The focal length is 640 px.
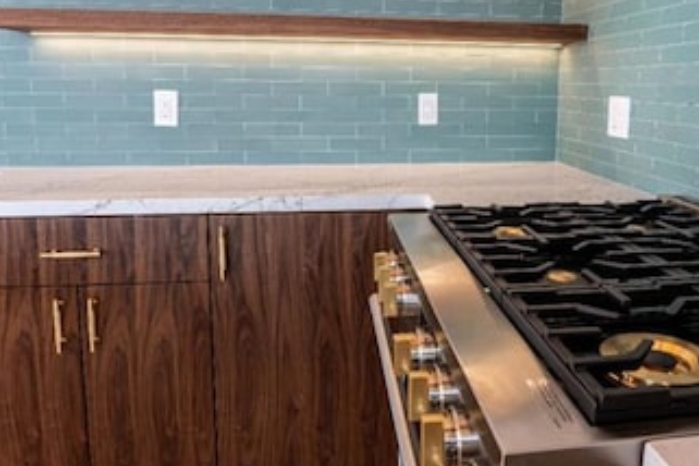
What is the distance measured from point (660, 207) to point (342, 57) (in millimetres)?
1257

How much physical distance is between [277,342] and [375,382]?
0.31m

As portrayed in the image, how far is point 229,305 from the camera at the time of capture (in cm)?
188

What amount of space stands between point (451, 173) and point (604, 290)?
134cm

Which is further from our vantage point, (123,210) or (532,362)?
(123,210)

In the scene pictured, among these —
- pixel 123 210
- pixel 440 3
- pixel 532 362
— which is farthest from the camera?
pixel 440 3

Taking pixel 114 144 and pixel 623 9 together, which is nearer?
pixel 623 9

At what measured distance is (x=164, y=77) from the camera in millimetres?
2255

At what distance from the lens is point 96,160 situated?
90.9 inches

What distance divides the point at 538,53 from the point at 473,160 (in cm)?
48

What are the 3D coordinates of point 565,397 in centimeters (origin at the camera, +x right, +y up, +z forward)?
(22, -16, 65)

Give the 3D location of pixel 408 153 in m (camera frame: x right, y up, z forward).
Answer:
(0.23, 0.30, 2.35)

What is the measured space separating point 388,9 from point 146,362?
139 cm

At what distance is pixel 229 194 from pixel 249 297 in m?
0.30

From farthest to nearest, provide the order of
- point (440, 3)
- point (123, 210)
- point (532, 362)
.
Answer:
point (440, 3)
point (123, 210)
point (532, 362)

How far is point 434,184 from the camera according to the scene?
1946 millimetres

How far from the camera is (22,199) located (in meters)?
1.76

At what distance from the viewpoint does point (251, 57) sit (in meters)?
2.24

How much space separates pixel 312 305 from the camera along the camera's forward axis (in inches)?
74.5

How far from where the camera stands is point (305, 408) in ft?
6.47

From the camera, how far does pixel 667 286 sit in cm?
88

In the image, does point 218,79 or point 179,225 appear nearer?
point 179,225

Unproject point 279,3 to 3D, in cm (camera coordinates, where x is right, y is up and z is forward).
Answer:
(-24, 82, 221)
